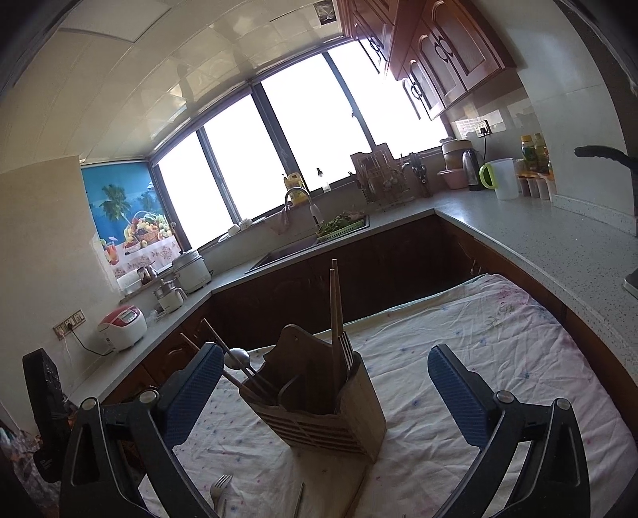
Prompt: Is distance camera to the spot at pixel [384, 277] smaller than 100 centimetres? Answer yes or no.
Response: no

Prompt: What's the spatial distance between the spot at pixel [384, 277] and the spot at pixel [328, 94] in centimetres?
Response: Close to 149.7 centimetres.

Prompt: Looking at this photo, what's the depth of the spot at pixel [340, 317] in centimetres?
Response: That's 23.6 centimetres.

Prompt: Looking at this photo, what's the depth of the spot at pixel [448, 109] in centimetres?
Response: Around 92.3 centimetres.

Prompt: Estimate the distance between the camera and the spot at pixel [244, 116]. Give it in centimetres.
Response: Looks like 173.6 centimetres.

